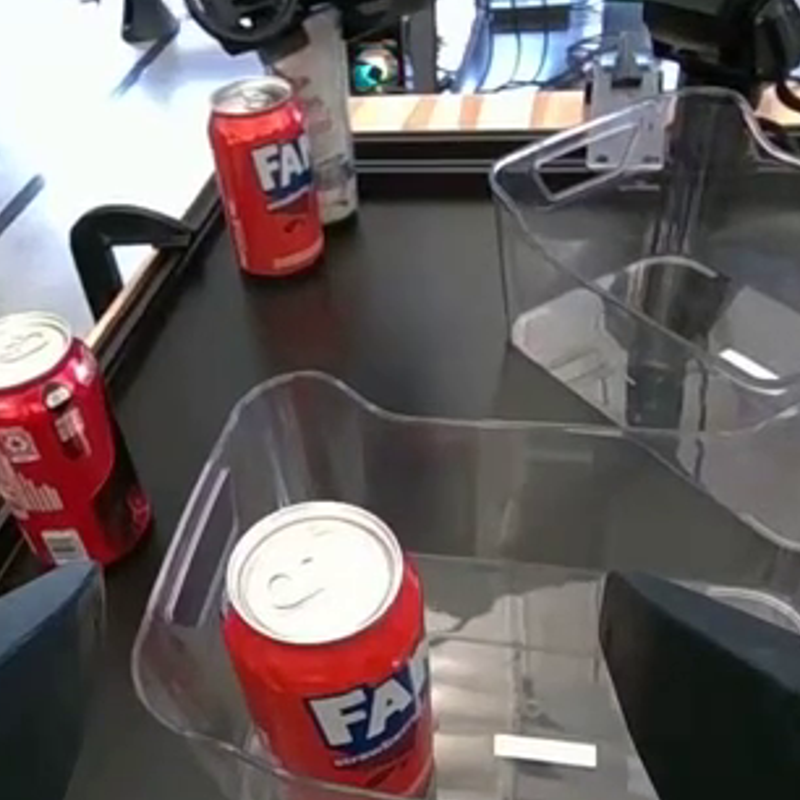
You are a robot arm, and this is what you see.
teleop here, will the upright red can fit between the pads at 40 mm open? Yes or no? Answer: no
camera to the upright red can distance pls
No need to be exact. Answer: about 242 mm
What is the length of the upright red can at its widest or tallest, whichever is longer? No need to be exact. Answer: about 90 mm
